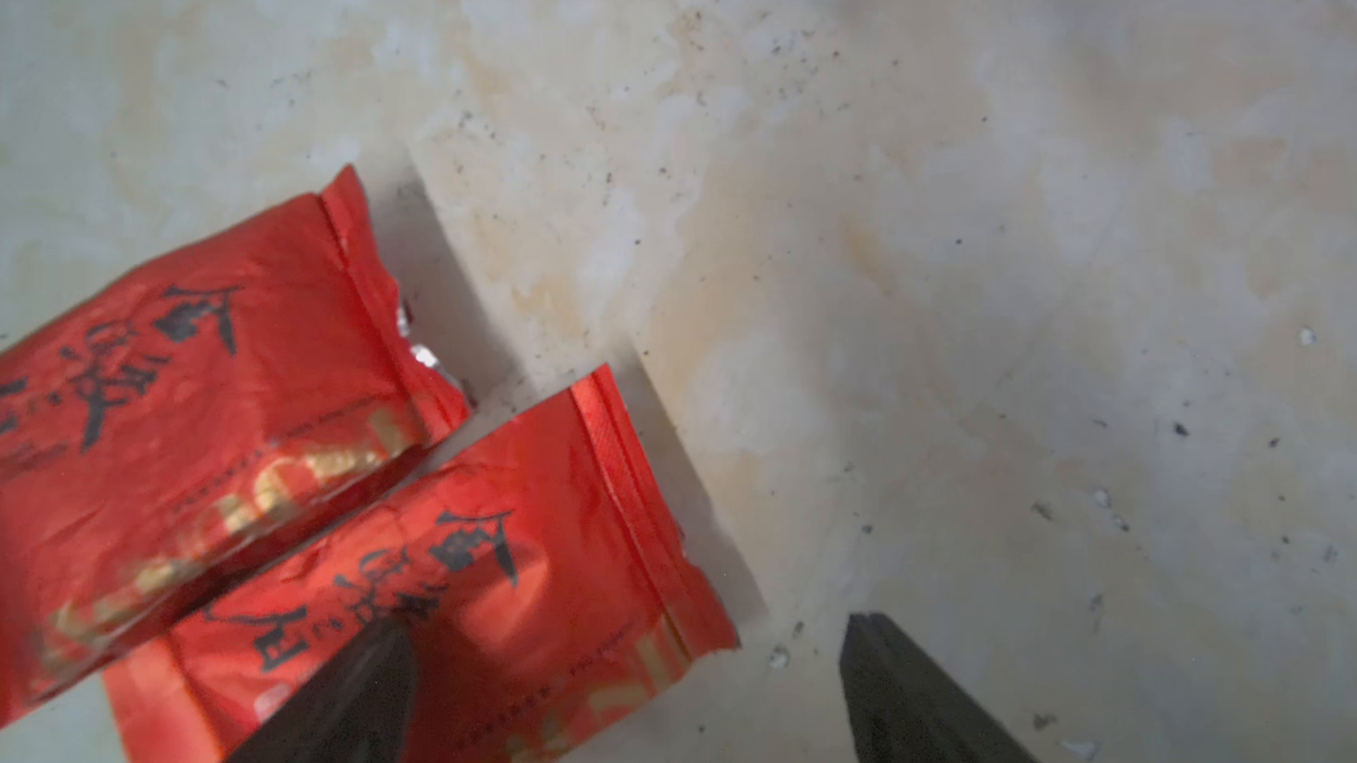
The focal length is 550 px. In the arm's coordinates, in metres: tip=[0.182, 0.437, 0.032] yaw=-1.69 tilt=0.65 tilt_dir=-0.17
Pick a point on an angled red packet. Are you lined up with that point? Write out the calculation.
Angled red packet: at (229, 400)
Spot straight below the gripper: (635, 621)
Error right in the image: about -0.069 m
Error up in the image: about 0.036 m
Image right, in the arm's axes = (cos(yaw), sin(yaw)) = (cos(-1.69), sin(-1.69)) = (-0.119, -0.993)
Image up, in the arm's axes = (-sin(yaw), cos(yaw)) = (0.993, -0.119)
Move = error right * image right + error up * image up = -0.069 * (-0.119, -0.993) + 0.036 * (0.993, -0.119) = (0.044, 0.064) m
Target = tip + move = (0.182, 0.437) + (0.044, 0.064) = (0.226, 0.501) m
Distance to move = sqrt(0.044^2 + 0.064^2) = 0.078 m
Lined up (within 0.02 m)? 0.078 >= 0.02, so no
